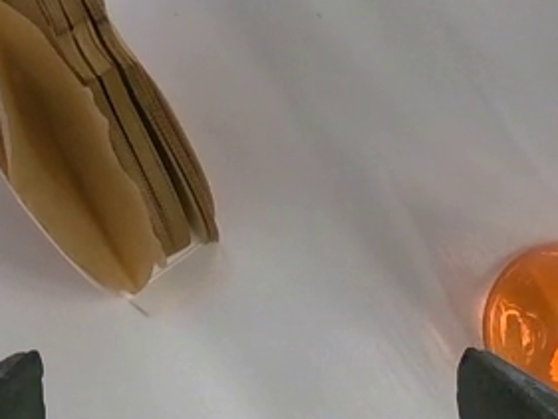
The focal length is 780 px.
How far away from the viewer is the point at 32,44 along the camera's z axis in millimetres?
268

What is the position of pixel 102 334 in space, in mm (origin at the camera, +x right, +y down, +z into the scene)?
(-83, 59, 359)

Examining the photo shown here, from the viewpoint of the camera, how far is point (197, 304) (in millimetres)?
367

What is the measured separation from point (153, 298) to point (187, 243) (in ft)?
0.11

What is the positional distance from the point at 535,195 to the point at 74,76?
243 millimetres

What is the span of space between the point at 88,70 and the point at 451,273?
0.21 m

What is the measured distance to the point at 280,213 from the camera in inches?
15.04

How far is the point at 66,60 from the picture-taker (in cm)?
26.9

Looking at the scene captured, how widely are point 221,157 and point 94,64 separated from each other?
0.12 meters

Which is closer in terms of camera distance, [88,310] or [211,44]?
[88,310]

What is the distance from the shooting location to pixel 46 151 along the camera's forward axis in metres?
0.29

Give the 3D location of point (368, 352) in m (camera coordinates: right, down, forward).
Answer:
(0.043, 0.070, 0.374)

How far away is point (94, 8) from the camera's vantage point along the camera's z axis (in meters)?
0.27

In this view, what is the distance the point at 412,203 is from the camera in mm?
392

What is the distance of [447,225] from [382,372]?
3.19 inches

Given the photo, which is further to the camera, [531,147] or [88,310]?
[531,147]

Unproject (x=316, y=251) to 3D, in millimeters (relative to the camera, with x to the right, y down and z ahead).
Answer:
(18, 21, 381)

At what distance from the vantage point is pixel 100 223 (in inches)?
12.44

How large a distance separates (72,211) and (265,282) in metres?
0.11

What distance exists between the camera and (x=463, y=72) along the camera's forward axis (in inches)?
16.13
